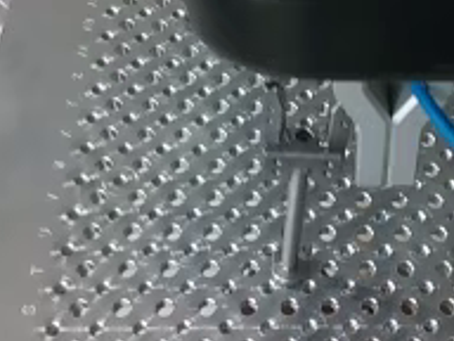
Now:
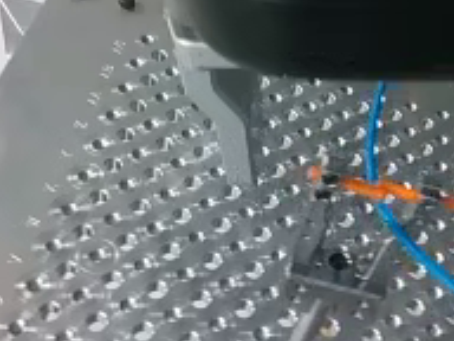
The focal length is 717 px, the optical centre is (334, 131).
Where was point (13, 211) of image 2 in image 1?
[39, 160]
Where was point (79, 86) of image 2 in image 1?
[67, 43]
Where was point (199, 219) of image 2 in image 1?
[197, 134]
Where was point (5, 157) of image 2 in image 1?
[21, 116]
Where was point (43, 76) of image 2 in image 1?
[34, 41]
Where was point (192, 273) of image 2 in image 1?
[201, 180]
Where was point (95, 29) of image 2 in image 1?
out of view
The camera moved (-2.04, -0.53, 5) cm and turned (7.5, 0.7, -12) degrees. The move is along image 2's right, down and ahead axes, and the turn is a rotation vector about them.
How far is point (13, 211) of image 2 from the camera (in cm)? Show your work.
Same point in image 1: (39, 160)
Lens distortion: small
Corrected for the turn = (39, 160) rotated by (-7.5, -0.7, 12) degrees = (17, 191)
Parallax in y = 191 − 211 = -20 px
Pixels from centre = 191 − 131 = 60 px
Depth = (focal length × move down − pixels from centre × move ahead) / parallax = (717 × (-0.53) − 60 × 5) / (-20) = (-380.01 − 300) / (-20) = -680.01 / (-20) = 34.0 cm
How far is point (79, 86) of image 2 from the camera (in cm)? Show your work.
Same point in image 1: (67, 43)
Lens distortion: small
Corrected for the turn = (67, 43) rotated by (-7.5, -0.7, 12) degrees = (75, 82)
Parallax in x = 75 − 79 = -4 px, too small to triangulate
Depth ≈ 38.4 cm
